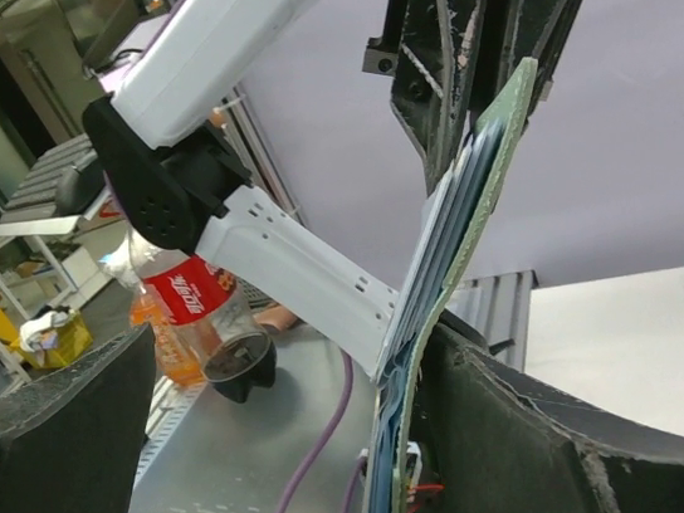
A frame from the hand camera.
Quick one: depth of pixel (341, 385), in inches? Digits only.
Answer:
27.0
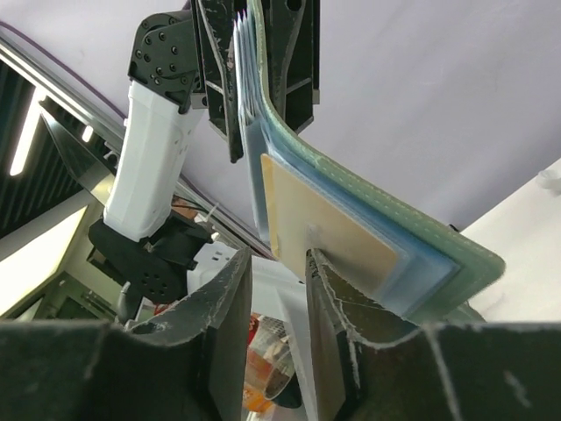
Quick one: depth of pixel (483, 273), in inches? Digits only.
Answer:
3.9
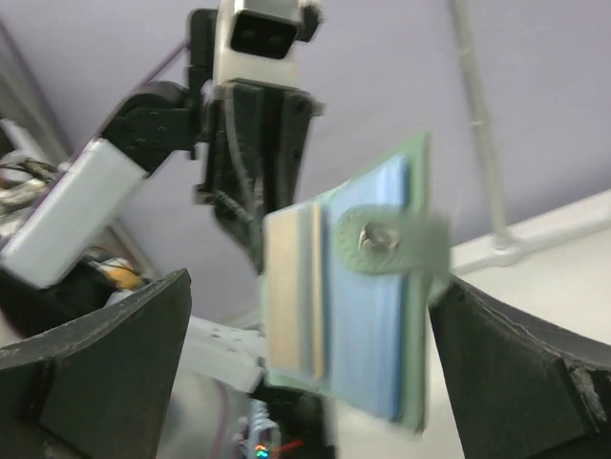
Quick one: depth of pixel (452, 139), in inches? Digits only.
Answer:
28.1
